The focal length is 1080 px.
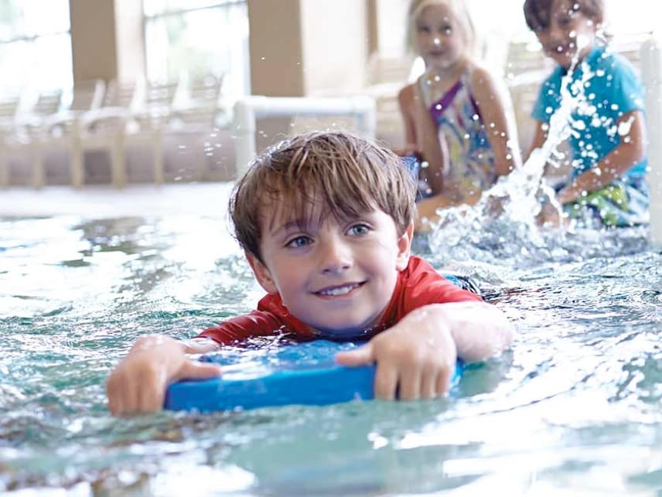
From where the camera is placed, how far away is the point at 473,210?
3.26 m

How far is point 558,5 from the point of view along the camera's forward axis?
10.9 feet

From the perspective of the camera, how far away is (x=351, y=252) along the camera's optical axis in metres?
1.38

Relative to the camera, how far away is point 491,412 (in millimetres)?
1111

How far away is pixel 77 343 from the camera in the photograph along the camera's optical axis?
178 centimetres

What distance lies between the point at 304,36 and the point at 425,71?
5705 mm

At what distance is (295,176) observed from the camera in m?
1.44

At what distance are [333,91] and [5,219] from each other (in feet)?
14.6

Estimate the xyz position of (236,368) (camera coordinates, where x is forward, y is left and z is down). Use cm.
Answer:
(121, 11, 13)

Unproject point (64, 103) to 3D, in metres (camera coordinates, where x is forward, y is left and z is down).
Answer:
(11.93, 2.93, -1.59)

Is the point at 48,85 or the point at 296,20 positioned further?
the point at 48,85

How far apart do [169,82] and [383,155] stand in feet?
31.4

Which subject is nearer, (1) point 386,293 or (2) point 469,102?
(1) point 386,293

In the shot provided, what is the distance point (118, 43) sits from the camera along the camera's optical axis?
1181 centimetres

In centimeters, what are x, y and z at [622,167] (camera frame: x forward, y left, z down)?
(316, -86, -24)

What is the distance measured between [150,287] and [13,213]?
405 centimetres

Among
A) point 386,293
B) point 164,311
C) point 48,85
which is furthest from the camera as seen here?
point 48,85

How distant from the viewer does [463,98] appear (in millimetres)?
3531

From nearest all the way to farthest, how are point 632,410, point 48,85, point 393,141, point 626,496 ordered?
point 626,496, point 632,410, point 393,141, point 48,85

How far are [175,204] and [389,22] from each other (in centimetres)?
391

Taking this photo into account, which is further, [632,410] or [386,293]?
[386,293]

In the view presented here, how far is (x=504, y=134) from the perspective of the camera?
342 centimetres

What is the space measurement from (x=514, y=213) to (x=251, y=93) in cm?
722
